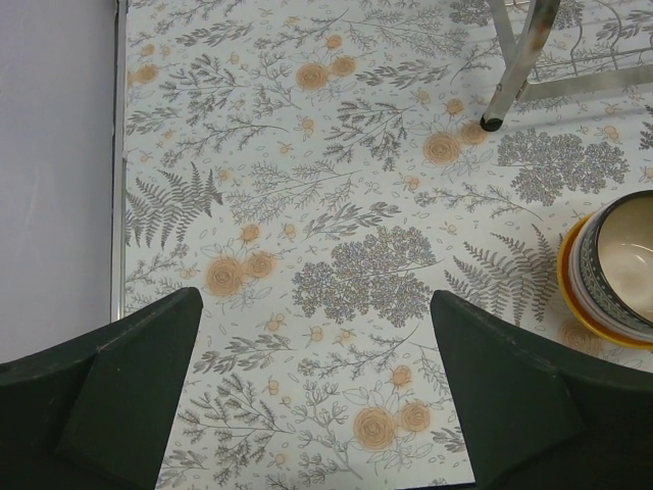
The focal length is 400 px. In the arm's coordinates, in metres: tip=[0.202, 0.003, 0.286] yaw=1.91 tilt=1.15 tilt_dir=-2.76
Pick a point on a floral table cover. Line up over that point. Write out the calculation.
Floral table cover: pixel (318, 181)
Where the gripper would land: (345, 337)
Offset right in the image ≈ -0.028 m
Offset up in the image ≈ 0.173 m
Image right, in the arm's axes = (cos(yaw), sin(yaw)) = (cos(1.91), sin(1.91)) = (-0.333, 0.943)
Image up, in the arm's axes = (-sin(yaw), cos(yaw)) = (-0.943, -0.333)
Move = offset right × image right + offset up × image up = -0.028 × (-0.333, 0.943) + 0.173 × (-0.943, -0.333) = (-0.154, -0.084) m
Goal = tip + move = (0.202, 0.003) + (-0.154, -0.084) = (0.048, -0.081) m
Distance to move = √((-0.154)² + (-0.084)²) = 0.175 m
Lined up before the move (within 0.02 m)? 0.175 ≥ 0.02, so no
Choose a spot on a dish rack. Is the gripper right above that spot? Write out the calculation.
Dish rack: pixel (608, 71)
Where the gripper would land: (345, 337)
Offset right in the image ≈ 0.251 m
Offset up in the image ≈ 0.236 m
Image right, in the arm's axes = (cos(yaw), sin(yaw)) = (cos(1.91), sin(1.91)) = (-0.333, 0.943)
Image up, in the arm's axes = (-sin(yaw), cos(yaw)) = (-0.943, -0.333)
Move = offset right × image right + offset up × image up = 0.251 × (-0.333, 0.943) + 0.236 × (-0.943, -0.333) = (-0.306, 0.158) m
Goal = tip + move = (0.202, 0.003) + (-0.306, 0.158) = (-0.104, 0.161) m
Distance to move = √((-0.306)² + 0.158²) = 0.344 m
Lined up (within 0.02 m)? 0.344 ≥ 0.02, so no
